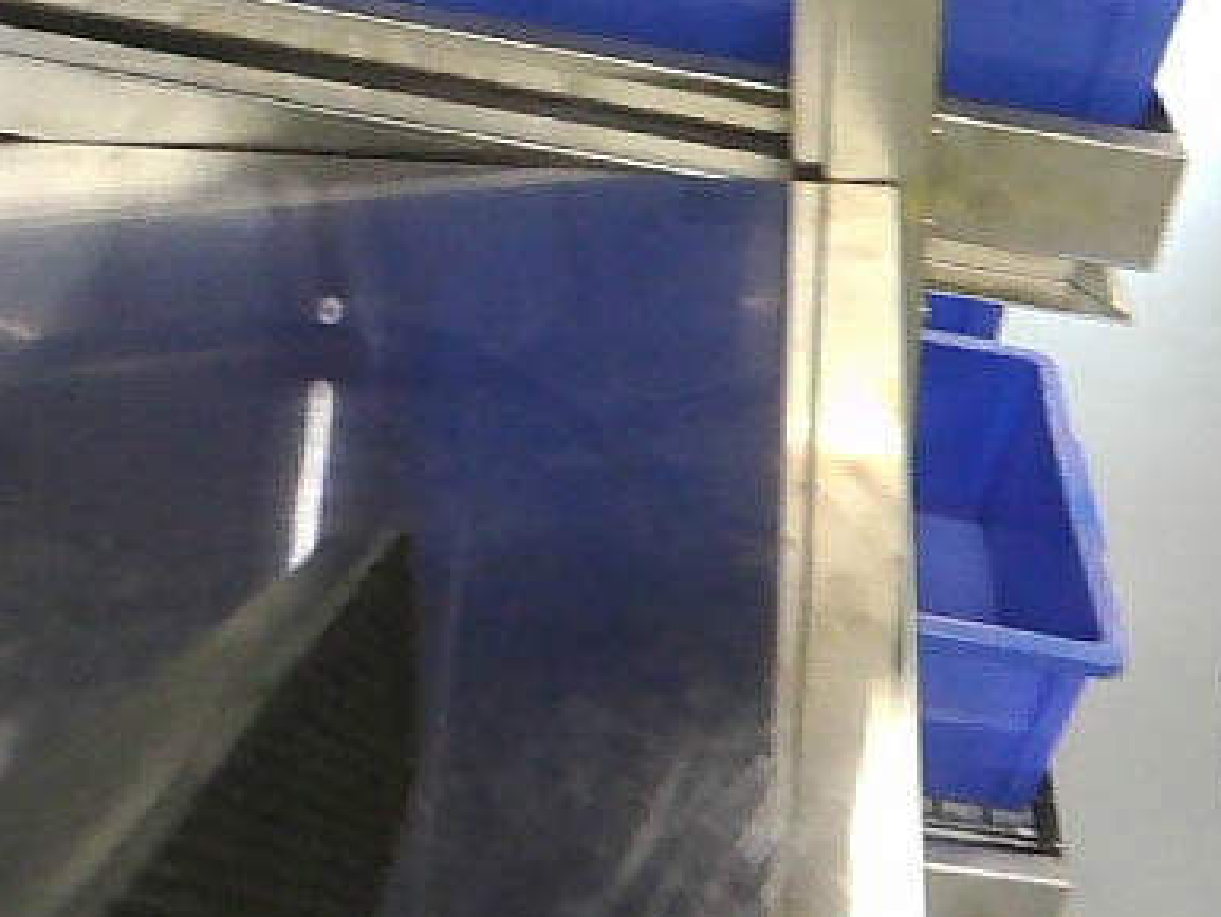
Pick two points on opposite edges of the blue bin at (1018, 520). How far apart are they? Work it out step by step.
Real span ≈ 40.4 cm
Endpoints: (1014, 351), (1026, 801)
Apparent span = √((1026 - 1014)² + (801 - 351)²) = 450 px
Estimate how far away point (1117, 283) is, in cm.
84.8
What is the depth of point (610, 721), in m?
0.44
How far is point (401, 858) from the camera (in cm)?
39.8
